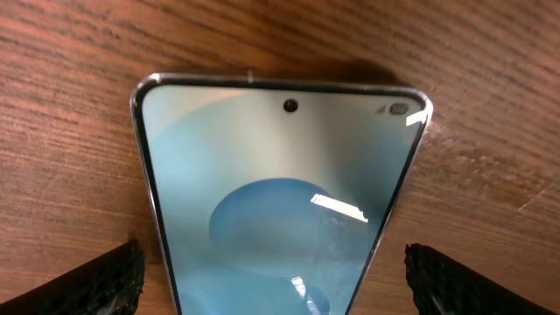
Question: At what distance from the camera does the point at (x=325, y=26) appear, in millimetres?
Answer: Looks like 63 millimetres.

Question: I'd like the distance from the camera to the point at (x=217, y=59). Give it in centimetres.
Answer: Somewhere near 6.5 centimetres.

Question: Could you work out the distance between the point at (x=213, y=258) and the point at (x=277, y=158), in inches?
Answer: It comes to 1.7 inches.

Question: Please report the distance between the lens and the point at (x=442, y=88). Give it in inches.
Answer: Depth: 3.0 inches.

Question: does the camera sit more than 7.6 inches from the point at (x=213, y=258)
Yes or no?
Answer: No.

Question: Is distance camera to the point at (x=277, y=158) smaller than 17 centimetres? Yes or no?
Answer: Yes.

